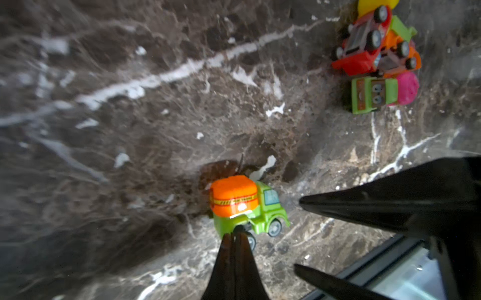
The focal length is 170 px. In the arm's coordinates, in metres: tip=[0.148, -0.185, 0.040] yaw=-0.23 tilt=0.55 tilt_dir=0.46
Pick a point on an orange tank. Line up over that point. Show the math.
Orange tank: pixel (234, 199)
Spot straight below the gripper: (218, 214)
Offset right in the picture ≈ 0.002 m
Offset up in the picture ≈ 0.020 m
Picture right, in the arm's axes = (cos(yaw), sin(yaw)) = (cos(-0.23), sin(-0.23)) = (0.974, -0.228)
Picture up, in the arm's axes = (-sin(yaw), cos(yaw)) = (0.228, 0.974)
Move = offset right · picture right + offset up · picture up = 0.002 · (0.974, -0.228) + 0.020 · (0.228, 0.974) = (0.007, 0.019) m
Goal = tip + move = (0.148, -0.185) + (0.007, 0.019) = (0.155, -0.166) m
Distance to move = √(0.007² + 0.019²) = 0.02025 m
Already lined up (within 0.02 m)? 0.02025 ≥ 0.02, so no
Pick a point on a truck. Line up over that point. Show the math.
Truck: pixel (246, 207)
Spot straight below the gripper: (218, 214)
Offset right in the picture ≈ 0.008 m
Offset up in the picture ≈ 0.014 m
Picture right, in the arm's axes = (cos(yaw), sin(yaw)) = (cos(-0.23), sin(-0.23)) = (0.974, -0.228)
Picture up, in the arm's axes = (-sin(yaw), cos(yaw)) = (0.228, 0.974)
Move = offset right · picture right + offset up · picture up = 0.008 · (0.974, -0.228) + 0.014 · (0.228, 0.974) = (0.011, 0.012) m
Goal = tip + move = (0.148, -0.185) + (0.011, 0.012) = (0.159, -0.173) m
Distance to move = √(0.011² + 0.012²) = 0.016 m
Already lined up (within 0.02 m)? 0.016 < 0.02, so yes
